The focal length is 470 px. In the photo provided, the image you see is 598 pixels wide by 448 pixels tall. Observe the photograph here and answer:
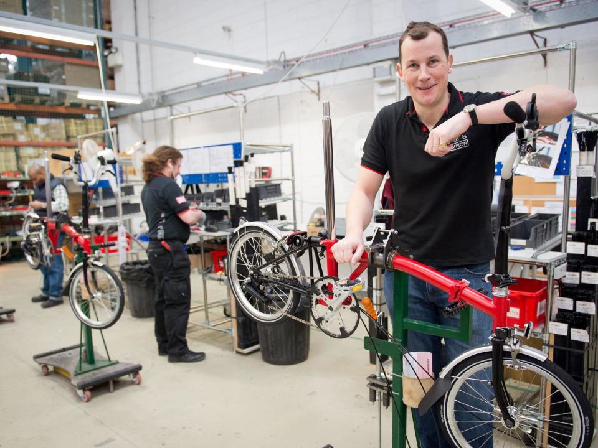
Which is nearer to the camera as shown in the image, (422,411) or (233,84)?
(422,411)

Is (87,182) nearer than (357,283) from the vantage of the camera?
No

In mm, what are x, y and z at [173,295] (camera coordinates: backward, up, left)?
(-3557, -544, 950)

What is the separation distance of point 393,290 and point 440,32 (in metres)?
0.74

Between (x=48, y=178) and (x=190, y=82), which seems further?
(x=190, y=82)

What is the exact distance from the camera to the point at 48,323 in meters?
4.80

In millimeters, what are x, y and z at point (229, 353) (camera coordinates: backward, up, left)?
(-3842, -1056, 568)

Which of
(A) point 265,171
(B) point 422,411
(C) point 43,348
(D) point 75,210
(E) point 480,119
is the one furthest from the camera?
(D) point 75,210

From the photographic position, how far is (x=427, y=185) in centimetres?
136

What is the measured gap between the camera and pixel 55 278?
5445 mm

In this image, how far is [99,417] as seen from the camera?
2883 millimetres

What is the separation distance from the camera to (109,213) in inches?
276

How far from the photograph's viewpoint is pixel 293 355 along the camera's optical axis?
3523 mm

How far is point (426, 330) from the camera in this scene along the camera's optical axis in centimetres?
136

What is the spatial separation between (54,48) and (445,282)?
9.75 meters

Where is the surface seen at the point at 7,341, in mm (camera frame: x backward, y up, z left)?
(-4301, -1080, 2670)

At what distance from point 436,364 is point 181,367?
255 centimetres

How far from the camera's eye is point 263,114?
7.71 meters

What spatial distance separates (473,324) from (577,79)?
14.3ft

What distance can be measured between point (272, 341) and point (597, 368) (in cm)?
206

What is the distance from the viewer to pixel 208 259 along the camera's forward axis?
19.0 feet

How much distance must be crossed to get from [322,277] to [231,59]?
17.1ft

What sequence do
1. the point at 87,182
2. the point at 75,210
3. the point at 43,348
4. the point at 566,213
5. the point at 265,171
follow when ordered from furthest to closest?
the point at 75,210 → the point at 265,171 → the point at 43,348 → the point at 87,182 → the point at 566,213
